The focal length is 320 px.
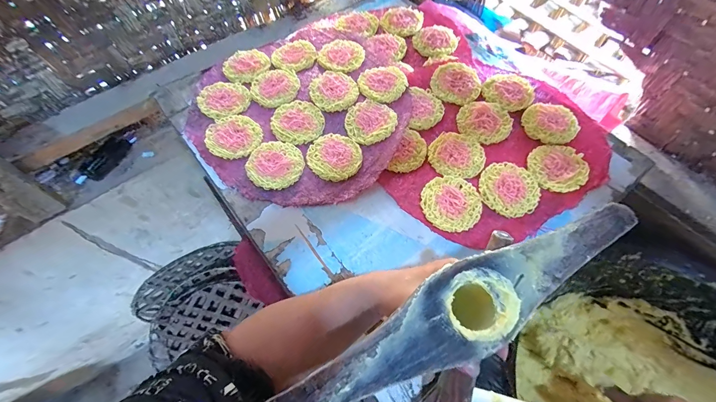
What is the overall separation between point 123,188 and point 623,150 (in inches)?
37.68

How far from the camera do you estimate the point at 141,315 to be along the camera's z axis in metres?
1.087

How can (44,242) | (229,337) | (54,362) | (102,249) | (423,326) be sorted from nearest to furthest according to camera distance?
1. (423,326)
2. (229,337)
3. (44,242)
4. (102,249)
5. (54,362)

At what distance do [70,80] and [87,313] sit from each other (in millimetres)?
644

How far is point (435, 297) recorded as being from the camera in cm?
22.8

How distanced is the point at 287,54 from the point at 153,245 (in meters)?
0.673

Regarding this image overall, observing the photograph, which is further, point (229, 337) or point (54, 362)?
point (54, 362)

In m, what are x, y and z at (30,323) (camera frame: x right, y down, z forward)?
(-0.823, 0.307, 0.816)

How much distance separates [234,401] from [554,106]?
0.582 metres

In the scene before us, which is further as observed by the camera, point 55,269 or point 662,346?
point 55,269

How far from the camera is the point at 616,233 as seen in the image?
25.7cm

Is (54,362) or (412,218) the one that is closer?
(412,218)

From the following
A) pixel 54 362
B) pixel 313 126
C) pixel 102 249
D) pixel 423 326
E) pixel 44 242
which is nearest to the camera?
pixel 423 326

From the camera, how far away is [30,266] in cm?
70.1

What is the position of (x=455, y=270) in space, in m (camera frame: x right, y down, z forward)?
(0.071, 0.051, 0.236)

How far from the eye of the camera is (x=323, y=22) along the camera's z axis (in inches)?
25.43

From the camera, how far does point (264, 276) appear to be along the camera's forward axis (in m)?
0.643

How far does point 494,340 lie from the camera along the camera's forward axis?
22.1cm

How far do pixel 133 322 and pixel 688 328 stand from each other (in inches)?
55.72

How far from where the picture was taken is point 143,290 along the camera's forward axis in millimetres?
1022

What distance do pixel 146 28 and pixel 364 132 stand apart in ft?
1.860

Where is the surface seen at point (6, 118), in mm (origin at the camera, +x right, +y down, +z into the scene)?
(-691, -163, 639)

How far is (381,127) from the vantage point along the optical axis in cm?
48.3
